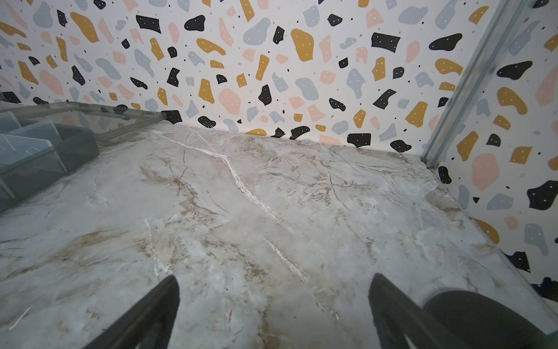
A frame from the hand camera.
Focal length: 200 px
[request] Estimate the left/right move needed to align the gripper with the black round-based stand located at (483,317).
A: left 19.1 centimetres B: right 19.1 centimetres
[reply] B: right 19.1 centimetres
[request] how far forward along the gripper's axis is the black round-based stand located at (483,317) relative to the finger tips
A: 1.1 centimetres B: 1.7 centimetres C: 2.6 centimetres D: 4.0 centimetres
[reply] D: 4.0 centimetres
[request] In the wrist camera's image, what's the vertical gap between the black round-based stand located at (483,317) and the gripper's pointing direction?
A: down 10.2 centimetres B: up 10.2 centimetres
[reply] A: down 10.2 centimetres
